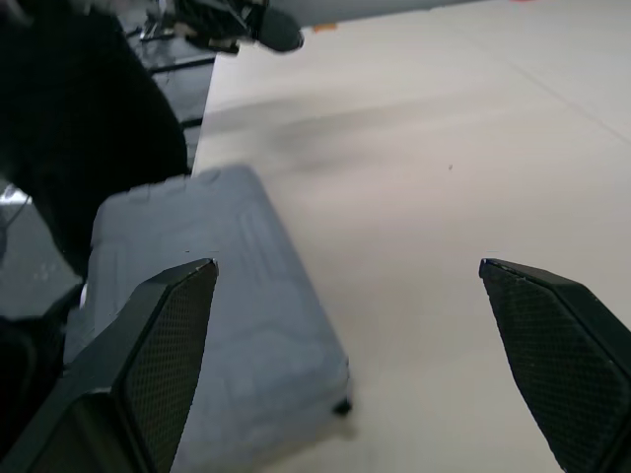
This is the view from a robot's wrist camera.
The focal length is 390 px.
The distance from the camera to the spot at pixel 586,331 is 6.4 centimetres.
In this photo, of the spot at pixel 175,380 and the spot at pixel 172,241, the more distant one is the spot at pixel 172,241.
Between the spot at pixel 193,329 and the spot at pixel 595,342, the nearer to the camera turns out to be the spot at pixel 595,342.
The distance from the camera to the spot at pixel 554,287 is 7.5 centimetres.
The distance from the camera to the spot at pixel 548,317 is 7.4 centimetres.
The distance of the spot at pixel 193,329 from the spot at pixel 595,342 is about 7.5 centimetres.
